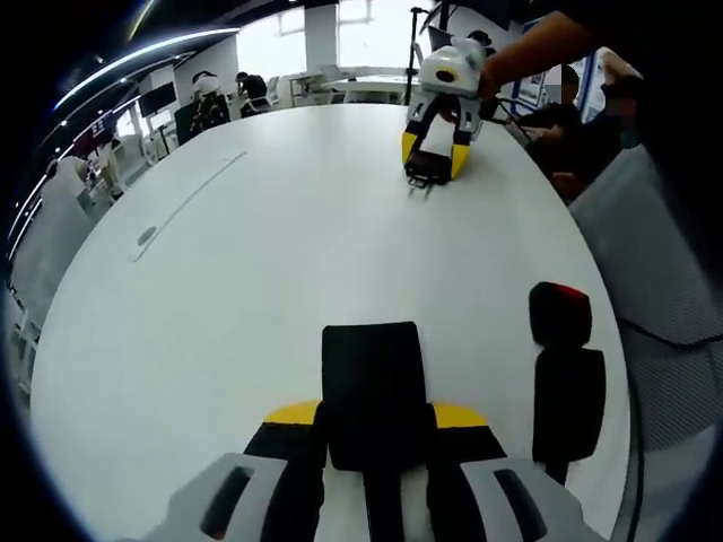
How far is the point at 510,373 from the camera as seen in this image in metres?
0.13

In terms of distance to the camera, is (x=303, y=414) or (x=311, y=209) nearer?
(x=303, y=414)

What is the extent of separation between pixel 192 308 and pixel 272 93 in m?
4.37

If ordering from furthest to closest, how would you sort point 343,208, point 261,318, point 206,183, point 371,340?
point 206,183 > point 343,208 > point 261,318 > point 371,340

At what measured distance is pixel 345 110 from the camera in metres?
0.53

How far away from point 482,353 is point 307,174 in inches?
11.10

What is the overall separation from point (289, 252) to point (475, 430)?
0.18 m

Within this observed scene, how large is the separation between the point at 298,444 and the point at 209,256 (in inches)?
8.06

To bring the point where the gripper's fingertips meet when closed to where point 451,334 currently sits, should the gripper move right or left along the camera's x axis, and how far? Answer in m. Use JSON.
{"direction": "right", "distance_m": 0.049}

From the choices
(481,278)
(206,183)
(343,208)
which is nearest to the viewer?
(481,278)

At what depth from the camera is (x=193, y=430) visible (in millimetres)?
104

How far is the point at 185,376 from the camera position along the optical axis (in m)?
0.13

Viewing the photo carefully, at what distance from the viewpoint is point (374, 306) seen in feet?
0.54

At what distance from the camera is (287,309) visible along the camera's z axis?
0.529 feet

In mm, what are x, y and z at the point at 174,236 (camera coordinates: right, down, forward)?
(-249, -65, 219)

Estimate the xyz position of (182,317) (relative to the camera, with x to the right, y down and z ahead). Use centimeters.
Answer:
(-16.1, 2.5, 15.5)

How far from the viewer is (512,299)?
16.5 centimetres

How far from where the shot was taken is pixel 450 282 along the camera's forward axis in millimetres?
175

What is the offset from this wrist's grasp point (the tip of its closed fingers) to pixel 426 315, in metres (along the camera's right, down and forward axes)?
(0.033, -0.040, 0.043)

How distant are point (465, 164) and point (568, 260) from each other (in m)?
0.20

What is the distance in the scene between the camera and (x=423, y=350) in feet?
0.47

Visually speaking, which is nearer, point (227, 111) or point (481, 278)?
point (481, 278)

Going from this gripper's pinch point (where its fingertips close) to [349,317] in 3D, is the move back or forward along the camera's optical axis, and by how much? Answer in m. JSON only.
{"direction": "forward", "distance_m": 0.042}

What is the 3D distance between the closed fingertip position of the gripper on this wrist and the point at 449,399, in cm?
4.3

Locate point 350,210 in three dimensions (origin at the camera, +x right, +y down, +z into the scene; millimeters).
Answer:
(-21, -77, 227)

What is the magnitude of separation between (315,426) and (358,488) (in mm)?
58

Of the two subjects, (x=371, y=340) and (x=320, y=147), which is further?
(x=320, y=147)
